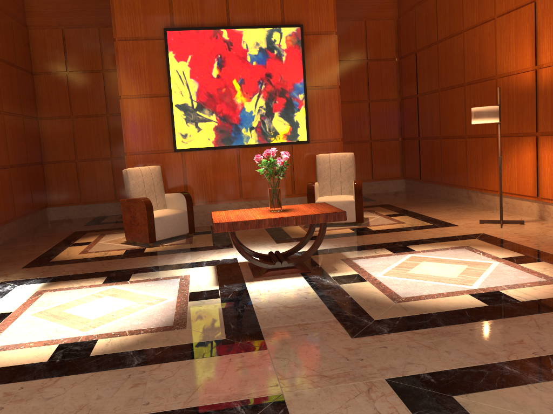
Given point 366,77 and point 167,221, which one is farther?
point 366,77

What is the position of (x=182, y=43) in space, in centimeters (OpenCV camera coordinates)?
(-133, -204, 676)

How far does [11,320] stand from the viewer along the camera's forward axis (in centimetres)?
353

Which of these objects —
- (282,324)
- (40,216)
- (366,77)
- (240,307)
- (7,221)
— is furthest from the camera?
(366,77)

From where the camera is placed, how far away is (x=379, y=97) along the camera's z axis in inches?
378

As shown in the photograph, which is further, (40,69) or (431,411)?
(40,69)

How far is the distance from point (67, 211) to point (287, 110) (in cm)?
471

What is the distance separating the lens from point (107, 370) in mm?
2619

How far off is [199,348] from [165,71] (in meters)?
4.90

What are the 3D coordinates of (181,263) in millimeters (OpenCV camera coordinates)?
(-972, 780, 4906)

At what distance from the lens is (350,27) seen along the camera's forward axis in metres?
9.40

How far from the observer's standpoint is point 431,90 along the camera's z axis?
8.37 metres

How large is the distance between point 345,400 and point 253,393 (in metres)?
0.44

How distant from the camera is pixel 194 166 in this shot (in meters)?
6.99

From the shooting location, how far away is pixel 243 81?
273 inches

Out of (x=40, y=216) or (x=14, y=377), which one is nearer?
(x=14, y=377)

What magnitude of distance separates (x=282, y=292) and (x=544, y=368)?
75.0 inches

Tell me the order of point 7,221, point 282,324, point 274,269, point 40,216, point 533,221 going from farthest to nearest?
point 40,216
point 7,221
point 533,221
point 274,269
point 282,324

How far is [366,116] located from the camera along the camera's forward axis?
9.60m

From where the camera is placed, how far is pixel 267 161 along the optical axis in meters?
4.41

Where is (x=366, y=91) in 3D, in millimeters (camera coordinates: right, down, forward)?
(1796, -1931, 9557)

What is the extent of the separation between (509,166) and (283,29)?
145 inches

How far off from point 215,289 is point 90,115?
605 cm
